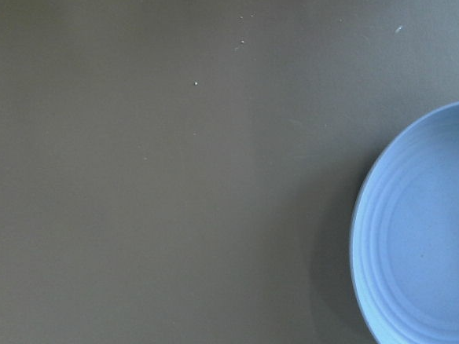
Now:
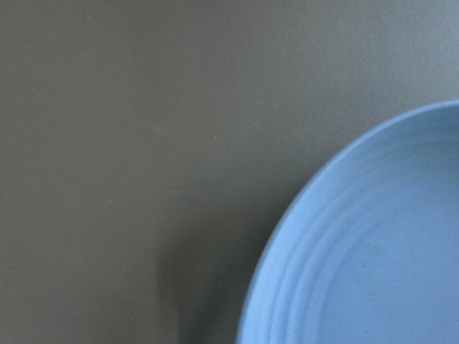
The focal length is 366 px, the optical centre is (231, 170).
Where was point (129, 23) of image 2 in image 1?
[275, 61]
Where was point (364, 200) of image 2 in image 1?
[412, 159]
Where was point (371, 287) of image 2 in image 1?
[417, 211]
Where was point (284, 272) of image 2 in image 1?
[369, 199]
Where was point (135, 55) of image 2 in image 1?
[279, 79]
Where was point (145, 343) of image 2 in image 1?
[291, 240]
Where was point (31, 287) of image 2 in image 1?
[232, 209]
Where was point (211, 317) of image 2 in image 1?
[325, 227]
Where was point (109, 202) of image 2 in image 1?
[269, 163]
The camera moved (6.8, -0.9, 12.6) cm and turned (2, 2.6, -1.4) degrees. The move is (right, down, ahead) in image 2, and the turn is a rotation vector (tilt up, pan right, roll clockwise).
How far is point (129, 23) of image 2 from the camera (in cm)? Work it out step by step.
In image 1: (275, 61)
Lens distortion: small
With the camera's turn undone = (275, 61) rotated by (-2, -2.6, 1.4) degrees = (260, 76)
Shift in x = 260 - 129 = 131 px
Pixels from centre = 260 - 231 = 29 px
Depth = (focal length * move right - pixels from centre * move ahead) / shift = (366 * 6.8 - 29 * 12.6) / 131 = (2488.8 - 365.4) / 131 = 2123.4 / 131 = 16.2 cm
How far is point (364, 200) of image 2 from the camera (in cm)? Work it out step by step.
In image 1: (412, 159)
Lens distortion: small
With the camera's turn undone = (412, 159) rotated by (-2, -2.6, 1.4) degrees = (392, 176)
Shift in x = 392 - 364 = 28 px
Pixels from centre = 392 - 231 = 161 px
Depth = (focal length * move right - pixels from centre * move ahead) / shift = (366 * 6.8 - 161 * 12.6) / 28 = (2488.8 - 2028.6) / 28 = 460.2 / 28 = 16.4 cm
